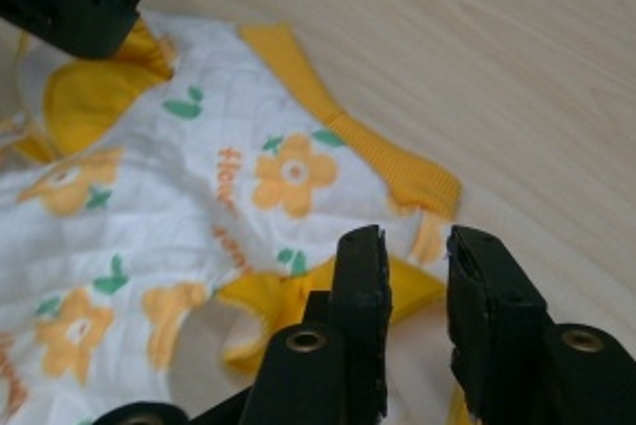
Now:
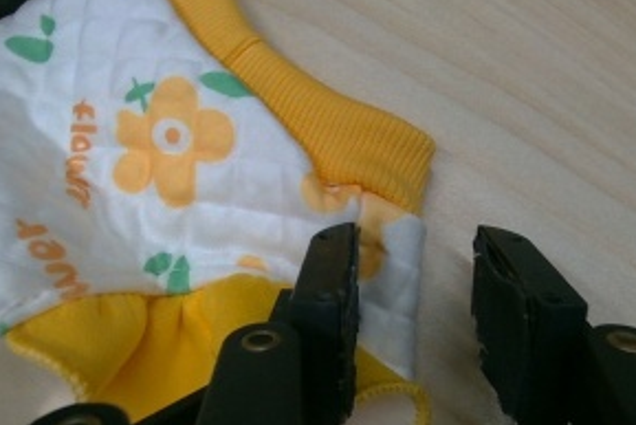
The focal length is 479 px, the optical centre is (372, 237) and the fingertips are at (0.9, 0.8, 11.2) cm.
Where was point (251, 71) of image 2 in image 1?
[343, 130]
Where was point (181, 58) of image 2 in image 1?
[298, 121]
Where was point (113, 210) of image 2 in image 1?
[252, 220]
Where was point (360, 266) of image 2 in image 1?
[391, 267]
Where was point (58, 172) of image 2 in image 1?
[214, 196]
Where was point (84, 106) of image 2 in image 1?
[231, 152]
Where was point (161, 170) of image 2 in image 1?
[287, 194]
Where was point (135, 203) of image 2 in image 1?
[267, 216]
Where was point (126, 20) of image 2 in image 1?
[259, 96]
